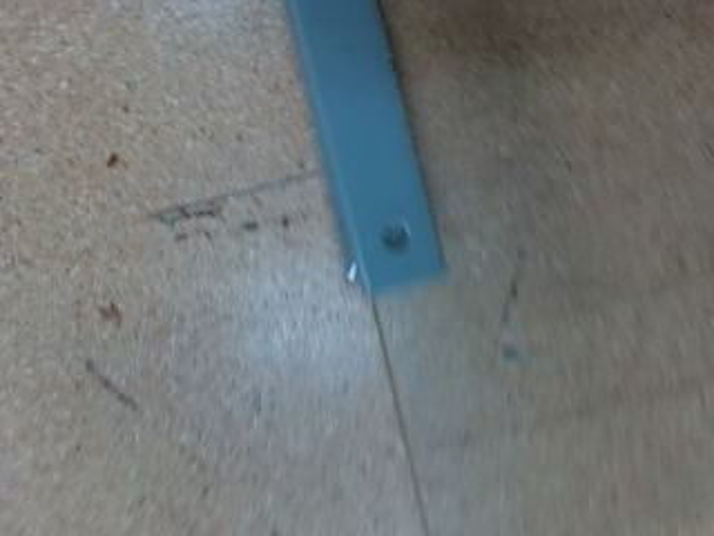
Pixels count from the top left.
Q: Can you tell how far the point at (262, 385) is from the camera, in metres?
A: 0.248
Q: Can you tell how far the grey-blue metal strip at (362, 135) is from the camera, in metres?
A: 0.187
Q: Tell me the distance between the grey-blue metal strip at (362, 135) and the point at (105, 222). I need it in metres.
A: 0.106
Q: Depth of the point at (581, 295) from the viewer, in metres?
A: 0.249
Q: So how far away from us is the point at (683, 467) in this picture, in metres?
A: 0.256
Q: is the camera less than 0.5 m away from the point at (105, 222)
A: Yes.
